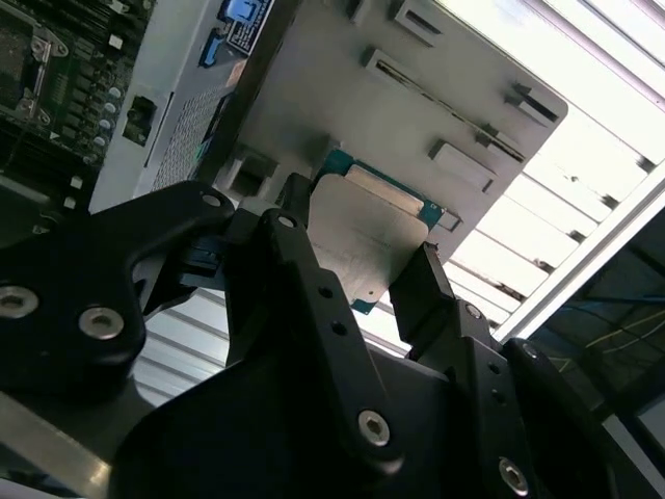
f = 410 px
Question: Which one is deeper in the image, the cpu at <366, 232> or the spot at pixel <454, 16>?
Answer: the spot at pixel <454, 16>

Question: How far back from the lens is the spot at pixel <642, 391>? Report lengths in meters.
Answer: 1.294 meters

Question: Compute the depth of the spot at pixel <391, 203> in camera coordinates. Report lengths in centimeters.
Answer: 13.7 centimeters

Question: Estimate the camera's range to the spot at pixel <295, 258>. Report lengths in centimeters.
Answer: 9.4 centimeters

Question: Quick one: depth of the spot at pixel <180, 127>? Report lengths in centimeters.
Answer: 20.5 centimeters

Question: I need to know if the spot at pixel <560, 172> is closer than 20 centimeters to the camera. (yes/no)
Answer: no

